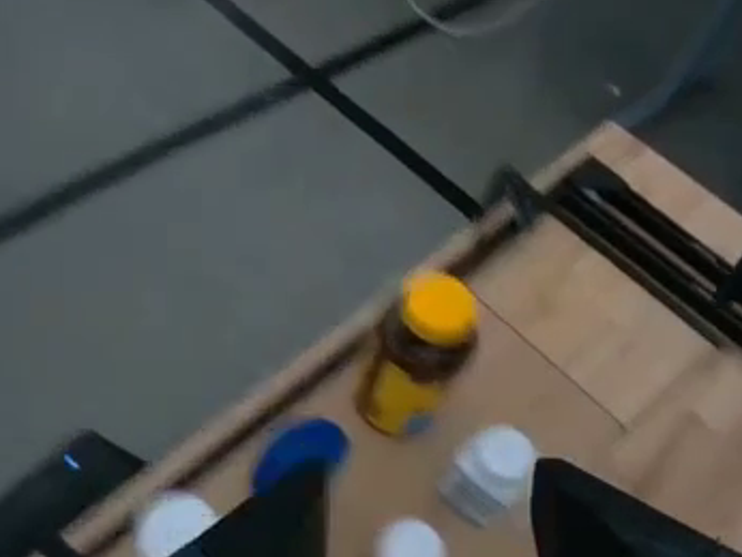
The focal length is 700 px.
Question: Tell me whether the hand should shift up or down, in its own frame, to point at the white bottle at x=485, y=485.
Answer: Shift down.

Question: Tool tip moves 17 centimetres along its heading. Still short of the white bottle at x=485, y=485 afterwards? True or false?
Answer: true

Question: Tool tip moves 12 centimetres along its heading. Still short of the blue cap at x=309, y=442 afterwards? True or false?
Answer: true

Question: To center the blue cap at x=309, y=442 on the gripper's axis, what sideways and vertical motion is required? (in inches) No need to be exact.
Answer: Go 2 inches left and 5 inches down.

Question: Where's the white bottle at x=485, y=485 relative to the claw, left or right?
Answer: For the white bottle at x=485, y=485, it's right.

